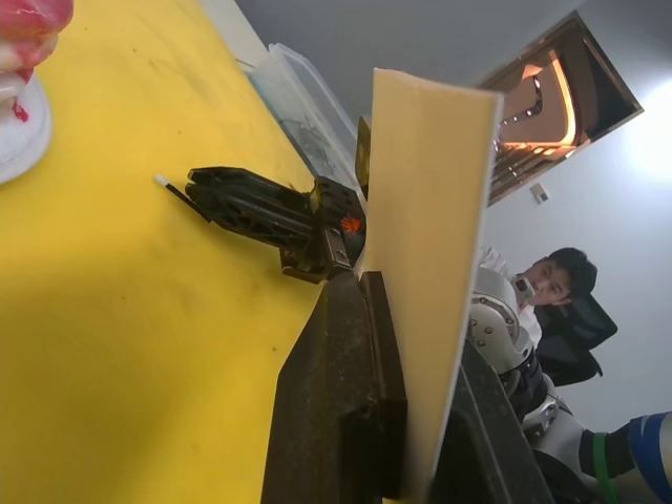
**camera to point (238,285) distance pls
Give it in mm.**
229 millimeters

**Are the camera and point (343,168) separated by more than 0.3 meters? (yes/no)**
yes

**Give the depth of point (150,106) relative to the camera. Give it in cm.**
26.0 centimeters

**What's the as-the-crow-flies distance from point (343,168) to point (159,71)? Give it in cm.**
22.9 centimeters

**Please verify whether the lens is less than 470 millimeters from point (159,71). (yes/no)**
yes

